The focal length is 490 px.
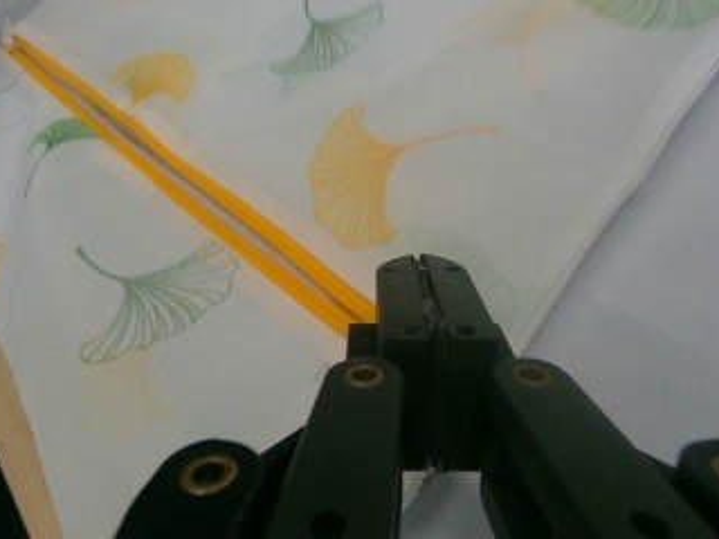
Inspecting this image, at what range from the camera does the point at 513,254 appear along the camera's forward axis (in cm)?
12.7

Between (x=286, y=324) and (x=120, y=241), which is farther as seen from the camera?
(x=120, y=241)

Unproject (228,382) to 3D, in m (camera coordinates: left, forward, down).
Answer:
(0.032, 0.121, 0.028)

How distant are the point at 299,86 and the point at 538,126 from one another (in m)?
0.099

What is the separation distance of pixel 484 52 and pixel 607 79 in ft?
0.146

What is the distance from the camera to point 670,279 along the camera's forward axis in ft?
0.381

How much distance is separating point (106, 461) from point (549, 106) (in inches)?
6.40

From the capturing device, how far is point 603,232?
125mm

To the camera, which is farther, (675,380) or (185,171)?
(185,171)

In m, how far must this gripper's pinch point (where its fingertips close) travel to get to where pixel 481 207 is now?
0.037

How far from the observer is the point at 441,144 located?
138 millimetres

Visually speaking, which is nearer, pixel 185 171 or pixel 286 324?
pixel 286 324

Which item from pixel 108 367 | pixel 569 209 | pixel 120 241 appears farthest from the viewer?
pixel 120 241

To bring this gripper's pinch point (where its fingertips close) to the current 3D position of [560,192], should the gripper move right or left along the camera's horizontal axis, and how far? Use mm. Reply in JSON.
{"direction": "right", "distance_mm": 41}

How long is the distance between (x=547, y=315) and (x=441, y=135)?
0.192 feet

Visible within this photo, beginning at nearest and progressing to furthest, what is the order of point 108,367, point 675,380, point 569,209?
point 675,380 < point 569,209 < point 108,367

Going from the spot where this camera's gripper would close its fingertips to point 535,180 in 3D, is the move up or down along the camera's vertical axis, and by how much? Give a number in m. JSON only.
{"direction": "up", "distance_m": 0.030}

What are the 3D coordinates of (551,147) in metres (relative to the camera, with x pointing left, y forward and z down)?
(-0.054, 0.136, -0.035)

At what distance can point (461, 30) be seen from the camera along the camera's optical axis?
18.2cm

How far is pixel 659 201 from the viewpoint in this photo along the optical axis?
12.6cm

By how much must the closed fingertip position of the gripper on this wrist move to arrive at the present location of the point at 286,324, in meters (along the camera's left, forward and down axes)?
(0.032, 0.015, 0.008)

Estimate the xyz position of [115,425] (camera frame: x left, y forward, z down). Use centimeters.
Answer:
(6.5, 13.3, 4.2)

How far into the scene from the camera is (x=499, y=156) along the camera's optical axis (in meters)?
0.136

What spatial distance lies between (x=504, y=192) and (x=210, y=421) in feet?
0.313

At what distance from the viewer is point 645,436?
104mm

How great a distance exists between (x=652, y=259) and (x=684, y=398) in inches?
1.37

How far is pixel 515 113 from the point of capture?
148 millimetres
